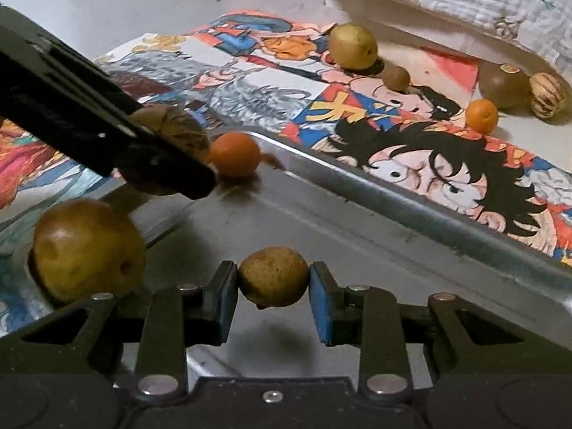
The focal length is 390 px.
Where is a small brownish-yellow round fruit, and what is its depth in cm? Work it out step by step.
Position in the image: (274, 277)
Edges: (273, 246), (273, 307)
Size in the image = 307 - 246 = 61 px
Real size ~ 2.2 cm
Distance = focal length * real size / size in the image = 390 * 2.2 / 61 = 14.1 cm
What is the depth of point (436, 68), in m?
0.44
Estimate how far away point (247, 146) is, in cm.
25.9
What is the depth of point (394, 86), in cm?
38.9
